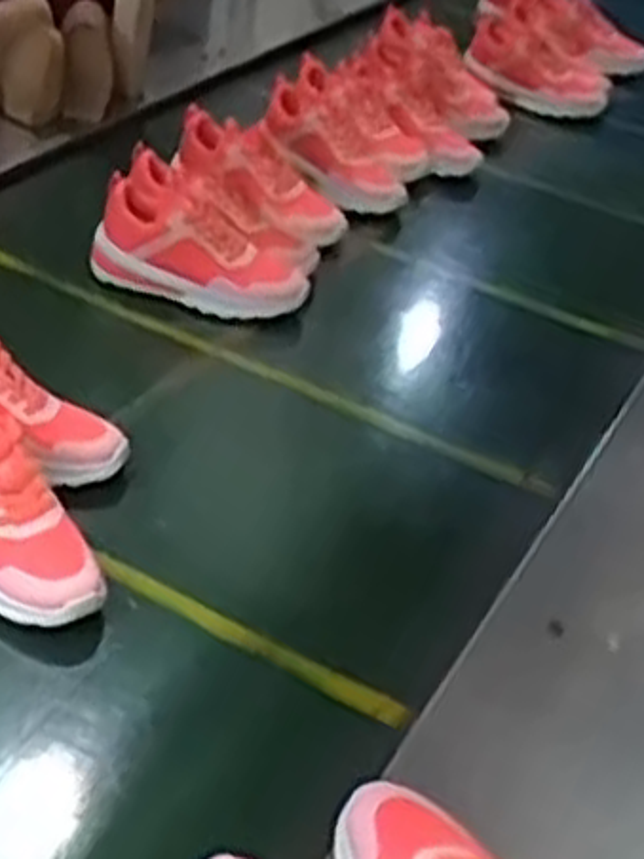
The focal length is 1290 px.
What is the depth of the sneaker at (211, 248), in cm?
144.2
